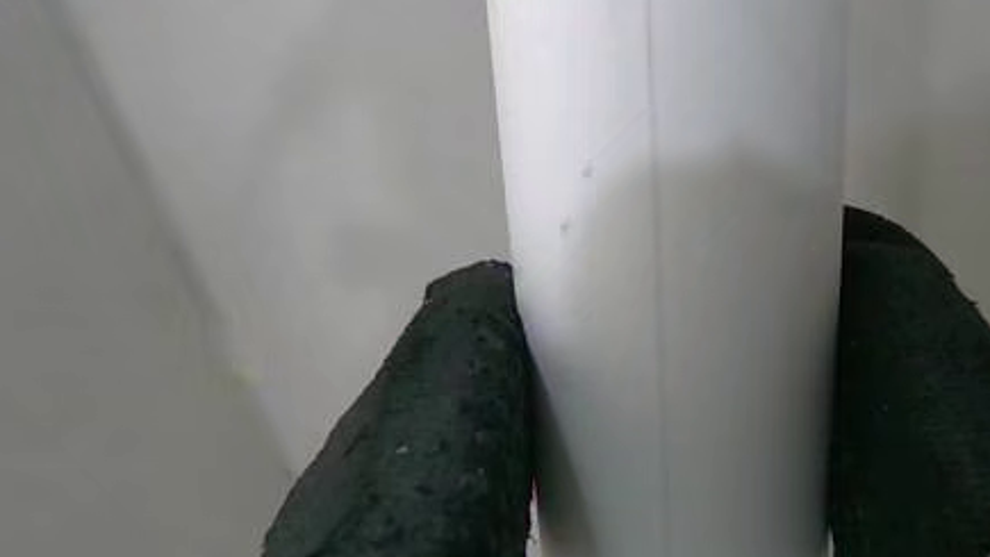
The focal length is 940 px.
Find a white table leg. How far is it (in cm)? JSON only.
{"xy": [663, 123], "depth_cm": 6.8}
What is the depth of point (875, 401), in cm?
7.2
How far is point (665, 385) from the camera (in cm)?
7.3
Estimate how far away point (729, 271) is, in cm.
7.1
